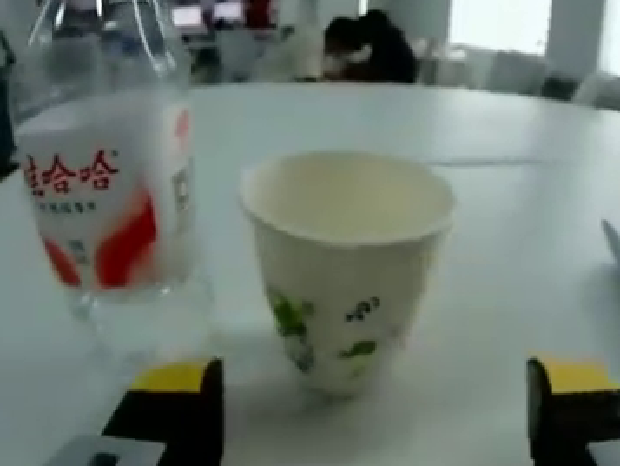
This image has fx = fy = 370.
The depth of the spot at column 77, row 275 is 0.09 m.
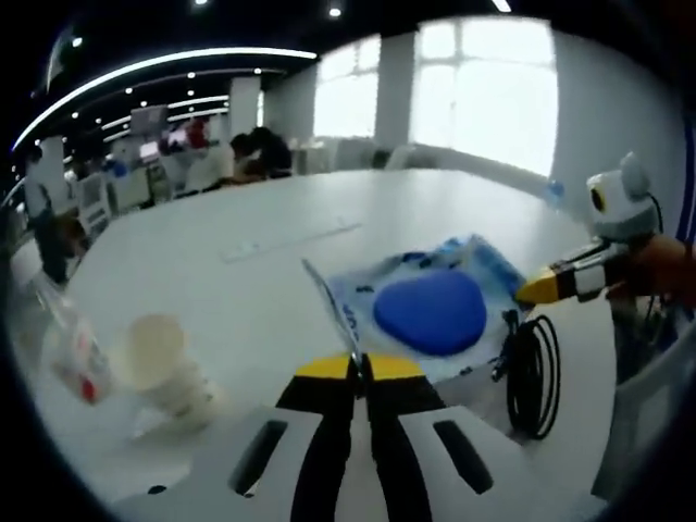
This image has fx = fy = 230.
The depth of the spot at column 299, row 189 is 0.75 m.
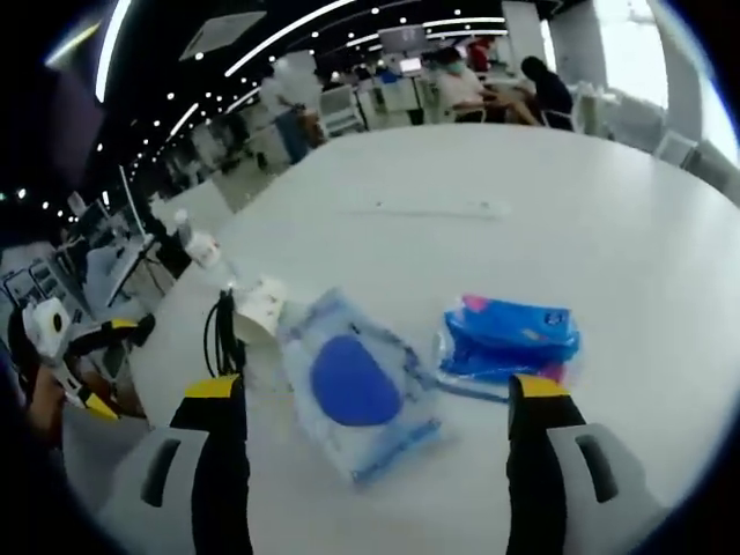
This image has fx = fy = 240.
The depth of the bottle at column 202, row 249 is 0.35 m.
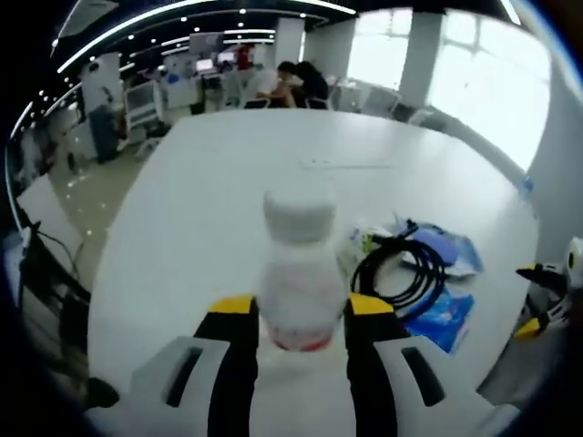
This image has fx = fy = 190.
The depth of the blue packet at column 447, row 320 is 0.17 m.
